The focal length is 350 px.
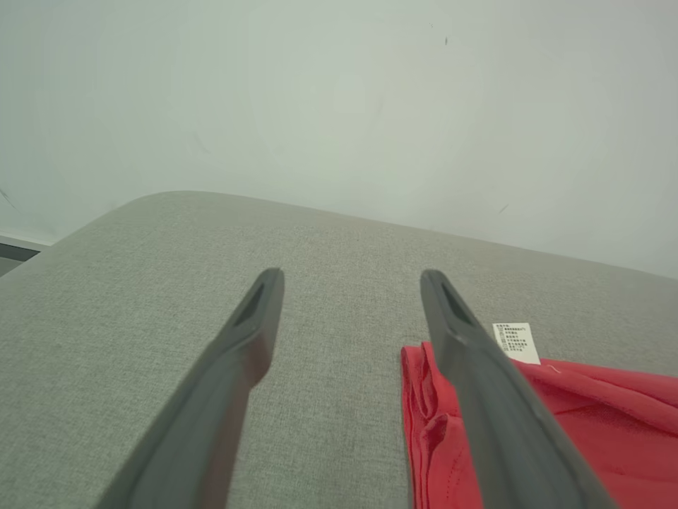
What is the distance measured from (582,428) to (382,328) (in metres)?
0.148

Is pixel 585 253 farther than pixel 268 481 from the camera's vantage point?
Yes

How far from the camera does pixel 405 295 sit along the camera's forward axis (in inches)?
12.37

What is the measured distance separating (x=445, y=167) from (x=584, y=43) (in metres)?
0.269

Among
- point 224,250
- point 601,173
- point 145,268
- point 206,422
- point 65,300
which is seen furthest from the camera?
point 601,173

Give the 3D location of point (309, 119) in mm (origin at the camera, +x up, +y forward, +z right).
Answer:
(233, 604, -50)

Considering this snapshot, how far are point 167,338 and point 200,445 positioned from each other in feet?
0.688

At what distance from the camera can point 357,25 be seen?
0.538 metres

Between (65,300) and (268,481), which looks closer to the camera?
(268,481)

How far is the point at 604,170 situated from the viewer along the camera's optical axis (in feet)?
1.956

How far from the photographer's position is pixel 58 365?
0.215 m

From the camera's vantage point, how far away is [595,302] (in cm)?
35.8

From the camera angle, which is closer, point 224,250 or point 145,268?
point 145,268

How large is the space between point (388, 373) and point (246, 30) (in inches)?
22.46

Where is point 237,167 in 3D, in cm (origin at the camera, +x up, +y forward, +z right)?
(16.4, 65.1, -18.9)

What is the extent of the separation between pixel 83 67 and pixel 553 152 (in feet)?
2.739

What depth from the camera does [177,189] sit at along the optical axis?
68.2cm

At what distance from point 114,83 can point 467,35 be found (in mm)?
599

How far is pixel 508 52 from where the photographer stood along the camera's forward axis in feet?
1.755

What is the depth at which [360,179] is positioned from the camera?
644 millimetres

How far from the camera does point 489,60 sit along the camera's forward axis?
542 millimetres

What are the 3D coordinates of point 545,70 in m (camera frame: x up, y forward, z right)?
(0.291, 0.540, 0.326)

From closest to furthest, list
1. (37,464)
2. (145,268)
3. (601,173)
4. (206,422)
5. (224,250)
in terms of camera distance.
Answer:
1. (206,422)
2. (37,464)
3. (145,268)
4. (224,250)
5. (601,173)
